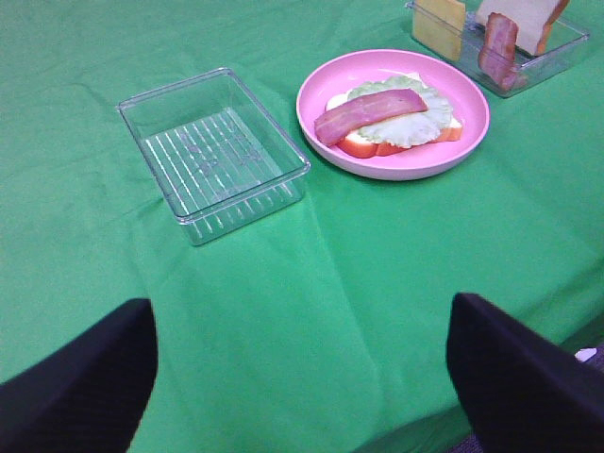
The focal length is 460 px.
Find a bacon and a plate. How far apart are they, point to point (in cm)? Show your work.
Bacon: at (374, 108), depth ≈ 51.0 cm
Plate: at (344, 73), depth ≈ 58.2 cm
Difference in the image plane ≈ 6.4 cm
Depth difference = 58.2 − 51.0 = 7.2 cm
Distance = √(difference in the image plane² + depth difference²) = √(6.4² + 7.2²) = 9.6 cm
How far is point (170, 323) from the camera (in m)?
0.39
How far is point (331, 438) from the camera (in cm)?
32.9
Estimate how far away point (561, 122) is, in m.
0.54
